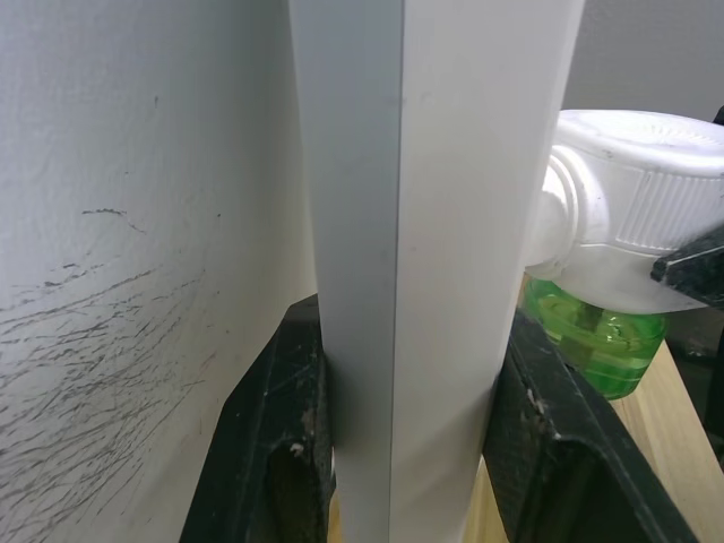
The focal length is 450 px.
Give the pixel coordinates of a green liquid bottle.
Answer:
[594,341]

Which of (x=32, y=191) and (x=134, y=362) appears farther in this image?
(x=134, y=362)

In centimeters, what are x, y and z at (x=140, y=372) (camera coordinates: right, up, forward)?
(-4.6, -2.1, 9.3)

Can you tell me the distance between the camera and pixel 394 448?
7.2 centimetres

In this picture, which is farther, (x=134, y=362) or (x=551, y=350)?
(x=134, y=362)

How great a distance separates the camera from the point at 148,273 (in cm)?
8.7

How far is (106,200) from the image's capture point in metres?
0.074

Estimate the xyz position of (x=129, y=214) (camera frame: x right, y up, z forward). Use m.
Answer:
(-0.041, 0.010, 0.079)

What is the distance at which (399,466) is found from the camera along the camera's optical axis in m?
0.076

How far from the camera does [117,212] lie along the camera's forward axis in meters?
0.076

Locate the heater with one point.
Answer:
[634,205]

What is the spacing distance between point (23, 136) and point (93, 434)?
57 millimetres

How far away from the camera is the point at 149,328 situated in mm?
92

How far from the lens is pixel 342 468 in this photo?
81mm

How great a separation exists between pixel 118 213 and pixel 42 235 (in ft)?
0.044

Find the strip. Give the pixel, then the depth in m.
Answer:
[417, 225], 0.054 m

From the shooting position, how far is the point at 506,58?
0.160 feet

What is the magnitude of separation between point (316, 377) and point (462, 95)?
0.042m

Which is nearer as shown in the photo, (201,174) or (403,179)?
(403,179)

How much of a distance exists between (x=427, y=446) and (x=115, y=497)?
0.234 feet
